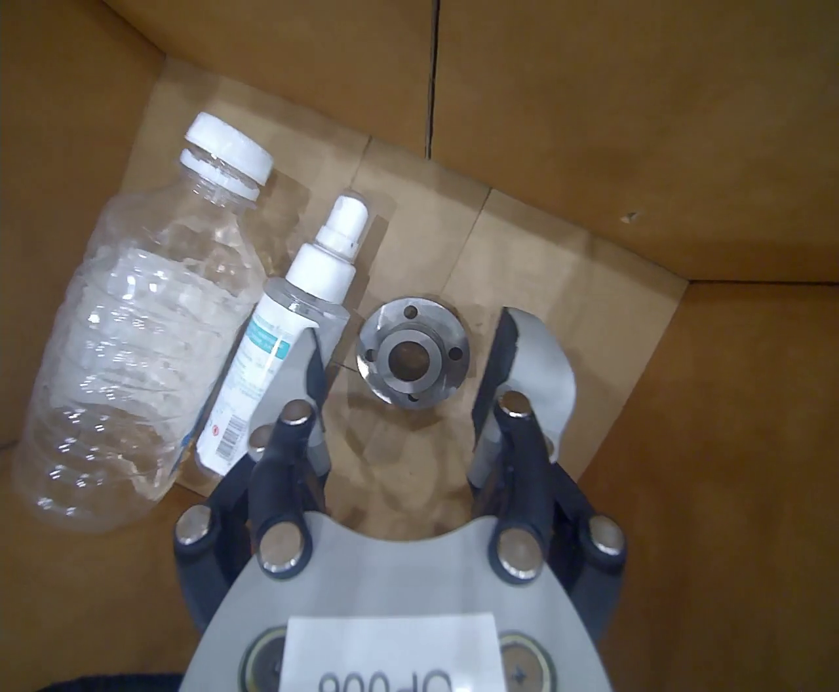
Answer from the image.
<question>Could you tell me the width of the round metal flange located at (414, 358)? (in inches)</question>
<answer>2.1 in</answer>
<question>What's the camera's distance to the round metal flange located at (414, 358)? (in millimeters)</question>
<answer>152 mm</answer>
